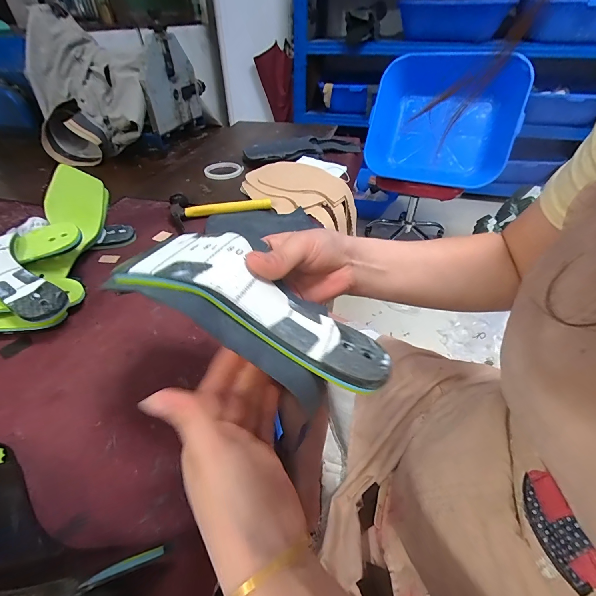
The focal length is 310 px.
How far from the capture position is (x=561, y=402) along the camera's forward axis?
0.147 meters

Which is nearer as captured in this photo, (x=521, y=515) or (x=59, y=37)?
(x=521, y=515)

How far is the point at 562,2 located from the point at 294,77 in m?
1.379

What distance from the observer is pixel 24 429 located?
309 millimetres

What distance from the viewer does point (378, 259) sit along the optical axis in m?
0.289

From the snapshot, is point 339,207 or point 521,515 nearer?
point 521,515

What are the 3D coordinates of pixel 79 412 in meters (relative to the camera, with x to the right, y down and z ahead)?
(-0.227, 0.119, 0.323)

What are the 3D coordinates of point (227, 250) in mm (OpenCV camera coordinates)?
(-50, -34, 223)

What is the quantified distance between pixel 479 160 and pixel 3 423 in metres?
1.685

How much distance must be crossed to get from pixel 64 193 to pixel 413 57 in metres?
1.590

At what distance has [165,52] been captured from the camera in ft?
2.560

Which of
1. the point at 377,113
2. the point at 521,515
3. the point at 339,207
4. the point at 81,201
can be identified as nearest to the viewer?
the point at 521,515

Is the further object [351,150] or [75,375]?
[351,150]

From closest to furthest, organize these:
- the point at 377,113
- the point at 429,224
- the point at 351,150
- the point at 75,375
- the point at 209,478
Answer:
the point at 209,478 < the point at 75,375 < the point at 351,150 < the point at 377,113 < the point at 429,224

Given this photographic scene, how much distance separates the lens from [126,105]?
74.4 centimetres

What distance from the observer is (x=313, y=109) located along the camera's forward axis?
2.048 m

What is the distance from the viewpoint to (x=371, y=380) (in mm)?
211

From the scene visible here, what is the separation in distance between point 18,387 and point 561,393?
474mm

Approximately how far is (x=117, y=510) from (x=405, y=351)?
368mm

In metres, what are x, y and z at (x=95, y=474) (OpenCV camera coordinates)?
(-0.184, 0.160, 0.282)

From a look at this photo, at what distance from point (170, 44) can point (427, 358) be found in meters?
0.958

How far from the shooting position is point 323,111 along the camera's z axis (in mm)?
2055

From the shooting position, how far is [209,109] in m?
1.028
